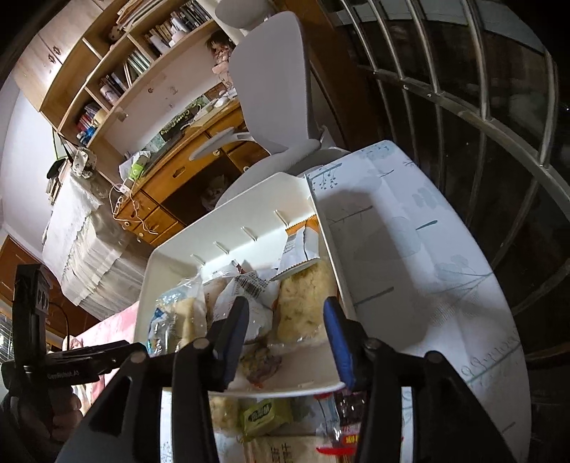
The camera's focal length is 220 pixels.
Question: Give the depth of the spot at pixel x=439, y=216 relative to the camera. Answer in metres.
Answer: Roughly 0.227 metres from the viewpoint.

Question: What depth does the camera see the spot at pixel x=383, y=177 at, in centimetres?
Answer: Around 30.1 centimetres.

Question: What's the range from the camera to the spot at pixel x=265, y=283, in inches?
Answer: That's 9.2 inches.

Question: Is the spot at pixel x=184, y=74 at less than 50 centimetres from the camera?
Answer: no

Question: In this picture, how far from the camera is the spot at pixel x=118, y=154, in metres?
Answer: Approximately 1.186 metres.

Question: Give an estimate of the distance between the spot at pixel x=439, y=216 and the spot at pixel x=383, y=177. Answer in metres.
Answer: Looks like 0.110 metres.

